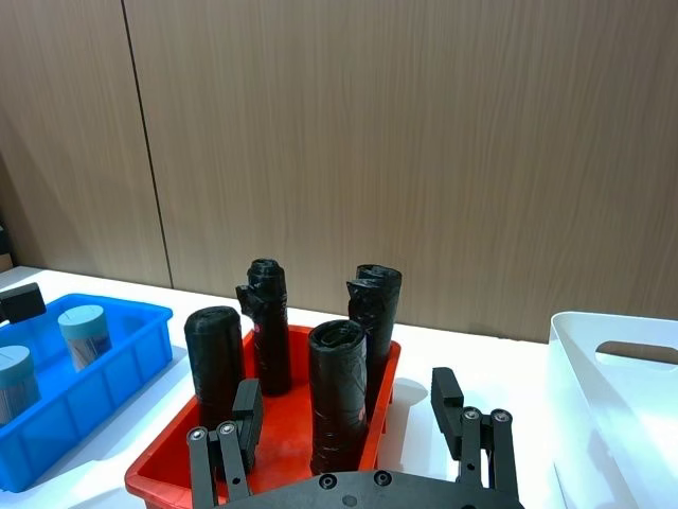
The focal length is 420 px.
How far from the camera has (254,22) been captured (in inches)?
21.73

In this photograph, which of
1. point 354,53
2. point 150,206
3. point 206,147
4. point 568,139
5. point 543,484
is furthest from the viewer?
point 150,206

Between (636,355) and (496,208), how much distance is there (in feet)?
0.900

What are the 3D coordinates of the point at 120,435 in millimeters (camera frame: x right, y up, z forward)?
(-228, -190, 435)

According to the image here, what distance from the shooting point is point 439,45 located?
1.622ft

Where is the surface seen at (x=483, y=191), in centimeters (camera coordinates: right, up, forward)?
(19.0, 8.2, 53.9)

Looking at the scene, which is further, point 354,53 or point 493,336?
point 493,336

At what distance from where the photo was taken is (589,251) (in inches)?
20.68

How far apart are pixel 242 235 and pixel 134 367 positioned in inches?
10.41

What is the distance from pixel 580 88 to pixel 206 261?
1.948ft

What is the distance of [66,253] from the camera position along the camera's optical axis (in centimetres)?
81.4

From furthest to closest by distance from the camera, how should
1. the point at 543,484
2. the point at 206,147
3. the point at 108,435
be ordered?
the point at 206,147 > the point at 108,435 > the point at 543,484

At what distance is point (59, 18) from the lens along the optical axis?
0.632 meters

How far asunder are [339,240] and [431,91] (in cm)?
24.0

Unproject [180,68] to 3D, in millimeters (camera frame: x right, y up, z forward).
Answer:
(-229, 273, 607)

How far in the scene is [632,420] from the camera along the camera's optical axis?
1.458ft

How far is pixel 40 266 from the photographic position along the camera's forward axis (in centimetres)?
84.7

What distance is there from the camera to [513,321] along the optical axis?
1.936ft

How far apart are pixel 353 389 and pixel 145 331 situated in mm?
302

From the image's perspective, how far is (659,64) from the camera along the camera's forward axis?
43.8 centimetres

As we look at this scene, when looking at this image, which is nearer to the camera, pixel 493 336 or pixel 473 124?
pixel 473 124

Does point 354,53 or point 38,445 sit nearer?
point 38,445

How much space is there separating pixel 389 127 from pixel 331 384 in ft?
1.189
